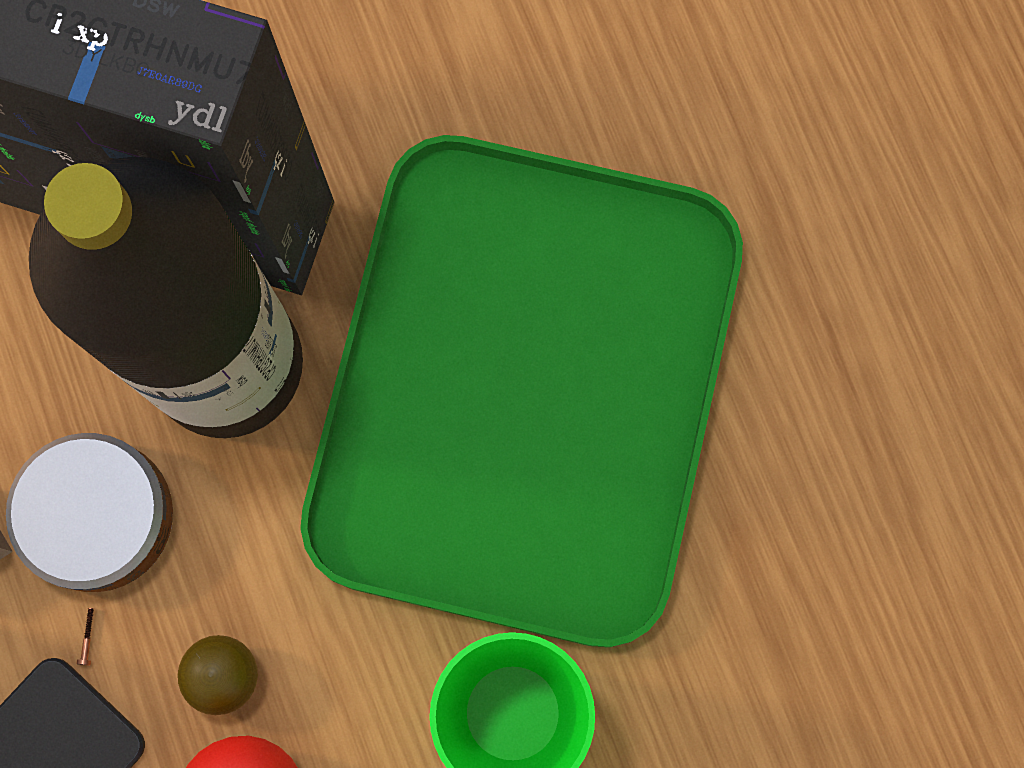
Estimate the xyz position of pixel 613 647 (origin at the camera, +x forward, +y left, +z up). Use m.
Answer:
(0.897, -0.056, -0.145)

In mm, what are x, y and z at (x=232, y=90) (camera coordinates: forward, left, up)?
(680, 117, 123)

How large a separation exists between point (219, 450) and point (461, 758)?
9.04 inches

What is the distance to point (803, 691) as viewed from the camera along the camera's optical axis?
892 millimetres

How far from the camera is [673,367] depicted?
92.3 centimetres

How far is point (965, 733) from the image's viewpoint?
88.8cm

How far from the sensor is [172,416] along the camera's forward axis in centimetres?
87.0

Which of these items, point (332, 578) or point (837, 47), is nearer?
point (332, 578)

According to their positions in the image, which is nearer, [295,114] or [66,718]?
[295,114]

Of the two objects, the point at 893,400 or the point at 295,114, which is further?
the point at 893,400

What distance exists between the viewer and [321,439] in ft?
2.953

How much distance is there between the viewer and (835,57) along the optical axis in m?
0.960

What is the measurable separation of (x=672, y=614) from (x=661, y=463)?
84 millimetres

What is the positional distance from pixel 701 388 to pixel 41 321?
1.243 ft

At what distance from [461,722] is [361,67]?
384 millimetres

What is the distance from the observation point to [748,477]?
914mm

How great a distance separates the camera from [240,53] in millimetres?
683
